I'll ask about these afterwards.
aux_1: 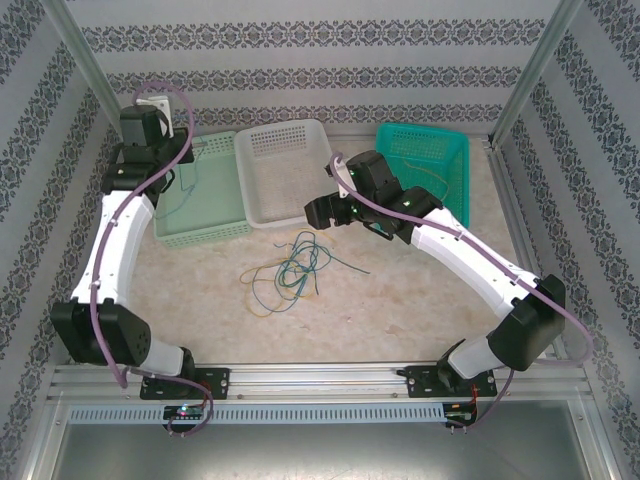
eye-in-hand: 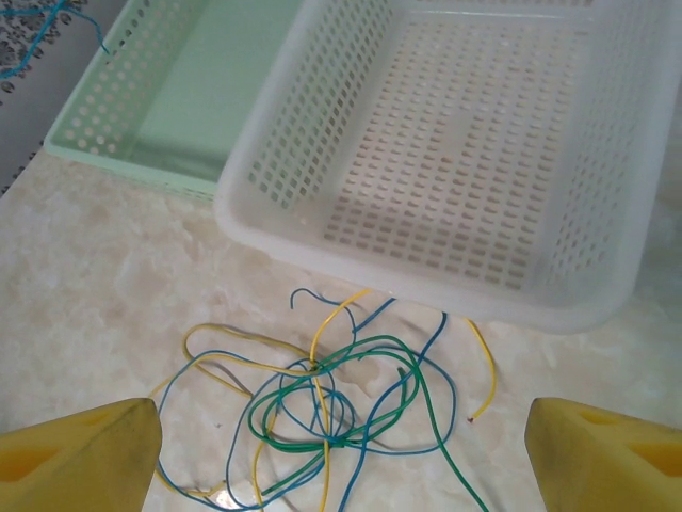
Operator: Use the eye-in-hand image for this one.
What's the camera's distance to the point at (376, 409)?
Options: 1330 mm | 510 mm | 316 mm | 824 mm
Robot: 316 mm
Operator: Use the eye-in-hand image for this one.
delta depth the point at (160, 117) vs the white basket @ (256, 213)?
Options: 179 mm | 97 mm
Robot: 179 mm
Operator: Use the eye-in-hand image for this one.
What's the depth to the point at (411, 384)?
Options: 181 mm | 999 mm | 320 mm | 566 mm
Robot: 320 mm
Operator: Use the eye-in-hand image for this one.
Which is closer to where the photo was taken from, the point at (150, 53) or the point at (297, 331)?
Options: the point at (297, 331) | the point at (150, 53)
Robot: the point at (297, 331)
